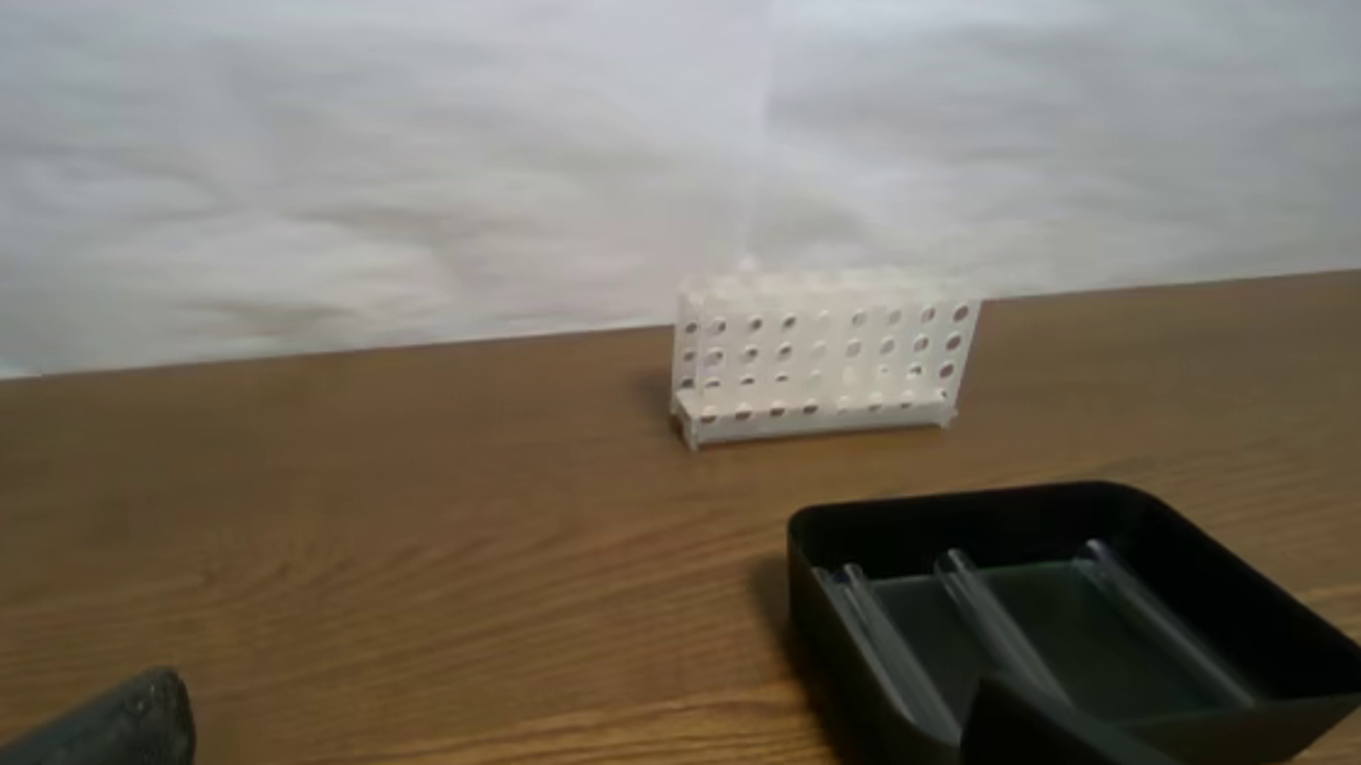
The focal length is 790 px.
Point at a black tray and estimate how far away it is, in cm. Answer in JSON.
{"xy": [1242, 719], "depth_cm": 27.1}
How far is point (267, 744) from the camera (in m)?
0.302
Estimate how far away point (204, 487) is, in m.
0.456
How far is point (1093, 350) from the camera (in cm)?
62.1
